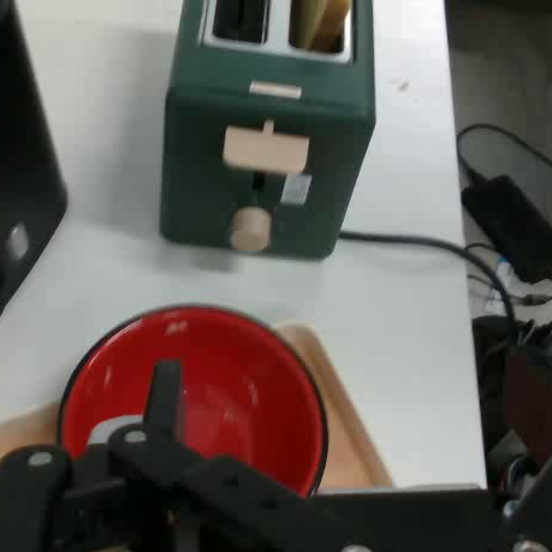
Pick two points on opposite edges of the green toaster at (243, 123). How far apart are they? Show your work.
Physical size ≈ 12.4 cm
Opposite edges: (165, 120), (371, 130)
Size in the image = sqrt((371 - 165)^2 + (130 - 120)^2) = 206 px
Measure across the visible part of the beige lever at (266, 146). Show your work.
Physical size ≈ 4.8 cm
Opposite edges: (225, 140), (307, 152)
Size in the image = sqrt((307 - 225)^2 + (152 - 140)^2) = 83 px
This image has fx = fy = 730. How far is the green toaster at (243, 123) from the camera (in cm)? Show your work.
Depth = focal length * physical size / size in the image = 730 * 12.4 / 206 = 43.9 cm
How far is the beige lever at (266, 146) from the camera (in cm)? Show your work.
Depth = focal length * physical size / size in the image = 730 * 4.8 / 83 = 42.2 cm
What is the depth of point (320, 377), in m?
0.51
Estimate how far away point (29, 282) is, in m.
0.53
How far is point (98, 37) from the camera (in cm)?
67.0
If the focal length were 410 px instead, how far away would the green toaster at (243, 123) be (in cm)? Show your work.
Depth = focal length * physical size / size in the image = 410 * 12.4 / 206 = 24.7 cm
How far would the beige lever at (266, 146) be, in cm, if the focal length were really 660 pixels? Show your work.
Depth = focal length * physical size / size in the image = 660 * 4.8 / 83 = 38.2 cm
